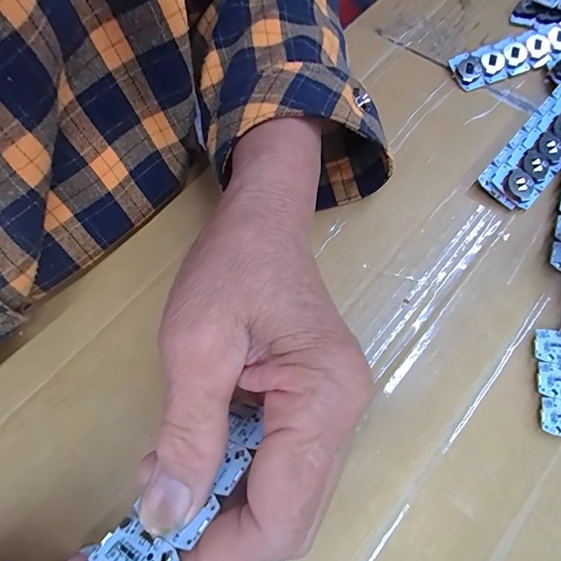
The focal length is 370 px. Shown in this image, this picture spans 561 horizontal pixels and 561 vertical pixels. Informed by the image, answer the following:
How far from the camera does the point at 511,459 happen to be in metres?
0.175

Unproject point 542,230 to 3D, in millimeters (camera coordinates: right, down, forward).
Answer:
(161, -30, 222)

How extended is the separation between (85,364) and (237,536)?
0.485 feet

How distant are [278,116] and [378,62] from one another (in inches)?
7.23

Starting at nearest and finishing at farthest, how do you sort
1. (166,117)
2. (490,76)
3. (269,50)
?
(269,50), (166,117), (490,76)

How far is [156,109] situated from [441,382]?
0.218 meters

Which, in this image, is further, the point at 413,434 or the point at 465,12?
the point at 465,12

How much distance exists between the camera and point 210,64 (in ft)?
0.702

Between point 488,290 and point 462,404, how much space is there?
6.8cm

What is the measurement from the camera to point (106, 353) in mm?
213

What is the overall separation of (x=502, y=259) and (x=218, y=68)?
0.198 meters

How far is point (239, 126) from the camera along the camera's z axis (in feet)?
0.576

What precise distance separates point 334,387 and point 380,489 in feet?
0.351

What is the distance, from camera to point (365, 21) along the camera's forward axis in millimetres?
308

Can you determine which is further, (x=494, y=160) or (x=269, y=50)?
(x=494, y=160)

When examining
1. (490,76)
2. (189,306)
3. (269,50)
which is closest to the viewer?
(189,306)

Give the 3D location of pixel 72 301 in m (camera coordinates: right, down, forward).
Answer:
(-0.128, 0.013, 0.231)

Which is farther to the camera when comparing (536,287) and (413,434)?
(536,287)

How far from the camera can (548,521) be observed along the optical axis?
0.165m

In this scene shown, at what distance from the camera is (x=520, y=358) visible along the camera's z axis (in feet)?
0.642

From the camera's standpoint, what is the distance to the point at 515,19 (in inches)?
11.44

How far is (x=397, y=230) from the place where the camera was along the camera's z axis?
23.1 centimetres

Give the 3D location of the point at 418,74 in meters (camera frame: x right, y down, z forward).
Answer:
(0.105, -0.155, 0.281)
